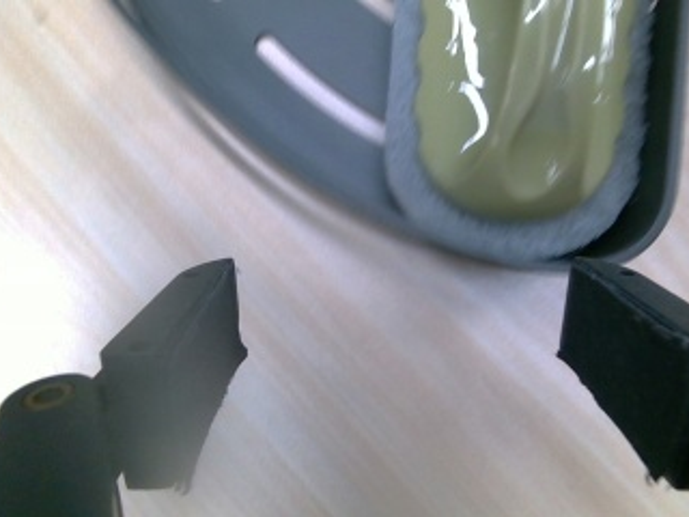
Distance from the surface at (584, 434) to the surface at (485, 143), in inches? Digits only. 4.4
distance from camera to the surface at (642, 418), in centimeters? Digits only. 7.4
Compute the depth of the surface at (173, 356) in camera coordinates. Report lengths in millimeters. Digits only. 68
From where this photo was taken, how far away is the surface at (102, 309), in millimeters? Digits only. 178
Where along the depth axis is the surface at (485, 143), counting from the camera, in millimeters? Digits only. 131
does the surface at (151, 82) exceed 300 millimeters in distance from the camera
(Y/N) N
